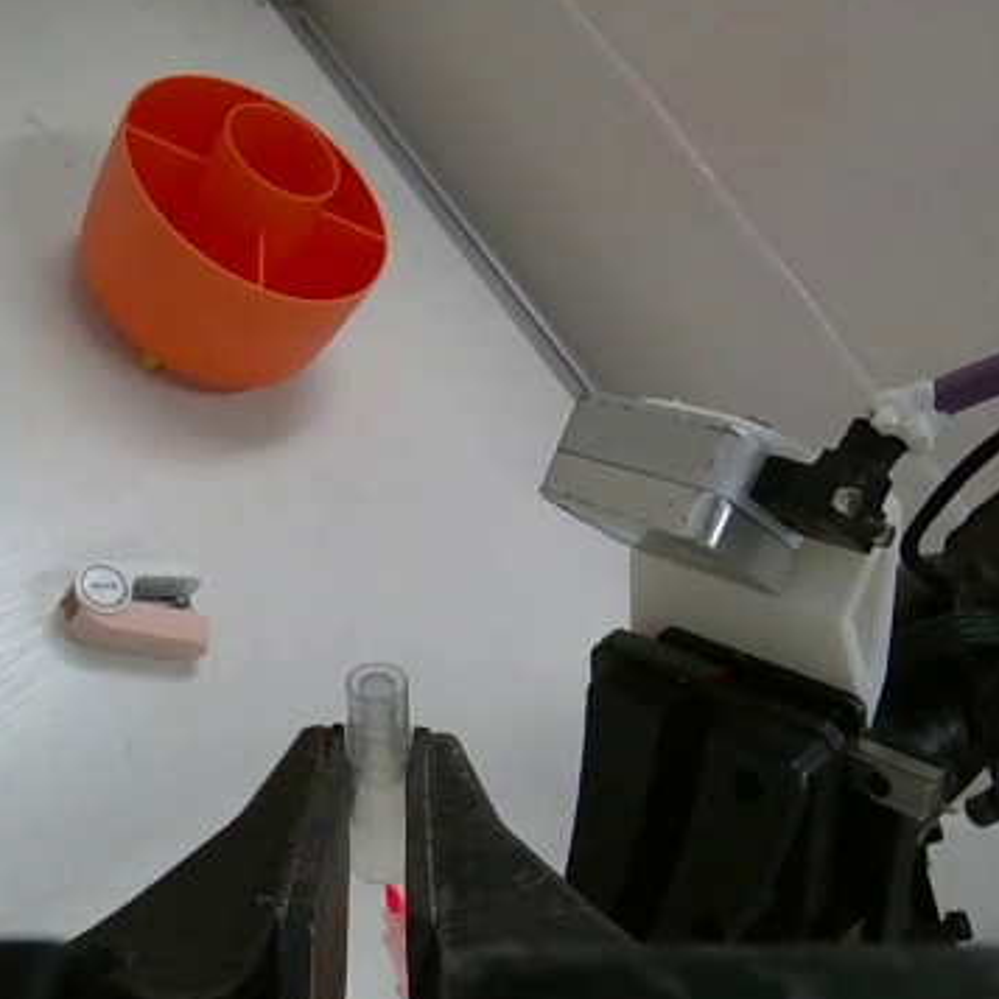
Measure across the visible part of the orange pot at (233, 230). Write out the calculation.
Real size ≈ 14.9 cm
Edges: (174, 377), (290, 107)
Apparent size = √((290 − 174)² + (377 − 107)²) = 294 px
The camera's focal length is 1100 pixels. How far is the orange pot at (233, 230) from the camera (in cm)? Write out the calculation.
Distance = focal length × real size / apparent size = 1100 × 14.9 / 294 = 55.7 cm
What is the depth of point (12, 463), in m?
0.517
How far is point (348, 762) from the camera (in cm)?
13.1
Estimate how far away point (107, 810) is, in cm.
46.7
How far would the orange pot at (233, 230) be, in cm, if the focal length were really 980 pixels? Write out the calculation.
Distance = focal length × real size / apparent size = 980 × 14.9 / 294 = 49.7 cm
